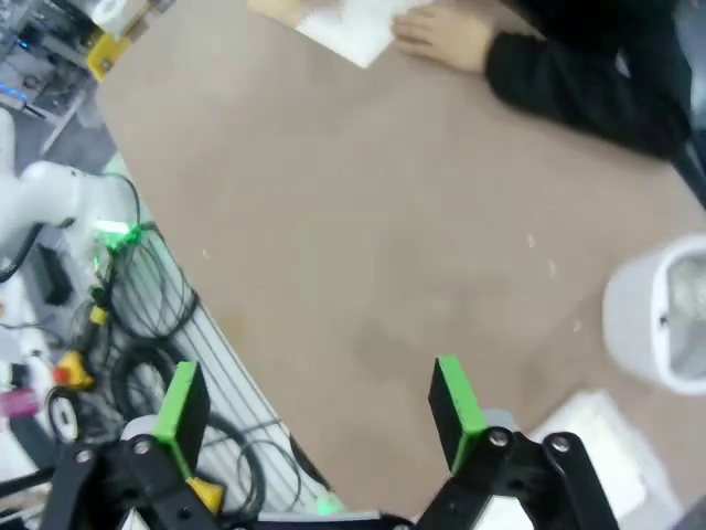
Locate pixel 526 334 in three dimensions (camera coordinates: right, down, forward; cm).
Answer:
(19.4, 6.7, 42.2)

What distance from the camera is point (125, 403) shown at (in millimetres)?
706

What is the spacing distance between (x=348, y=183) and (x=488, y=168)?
171 mm

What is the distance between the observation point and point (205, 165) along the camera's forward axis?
54.7 cm

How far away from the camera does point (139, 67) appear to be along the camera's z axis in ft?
2.004

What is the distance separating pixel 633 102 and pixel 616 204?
12.5 centimetres

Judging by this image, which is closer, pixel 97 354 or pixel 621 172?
pixel 621 172

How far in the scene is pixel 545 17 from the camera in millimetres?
449

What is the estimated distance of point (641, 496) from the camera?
35.3 cm

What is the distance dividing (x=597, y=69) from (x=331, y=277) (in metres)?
0.410

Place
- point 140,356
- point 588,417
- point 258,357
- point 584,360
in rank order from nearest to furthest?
point 588,417 < point 584,360 < point 258,357 < point 140,356

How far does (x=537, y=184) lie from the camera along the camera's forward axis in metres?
0.429

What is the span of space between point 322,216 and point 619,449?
1.507 ft

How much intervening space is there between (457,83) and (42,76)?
10.197 feet

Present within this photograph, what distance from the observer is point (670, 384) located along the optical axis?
26.7 centimetres

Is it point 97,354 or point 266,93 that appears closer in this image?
point 266,93

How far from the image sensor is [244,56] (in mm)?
547

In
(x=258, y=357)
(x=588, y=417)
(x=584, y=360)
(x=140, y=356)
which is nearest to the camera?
(x=588, y=417)

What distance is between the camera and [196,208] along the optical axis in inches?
21.46

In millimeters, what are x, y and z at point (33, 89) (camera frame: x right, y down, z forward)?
(-2338, -1347, 2024)

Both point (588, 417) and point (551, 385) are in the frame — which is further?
point (551, 385)

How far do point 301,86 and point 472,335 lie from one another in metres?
0.396

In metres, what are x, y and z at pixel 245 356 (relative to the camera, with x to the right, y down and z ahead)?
(-0.142, 0.106, 0.506)
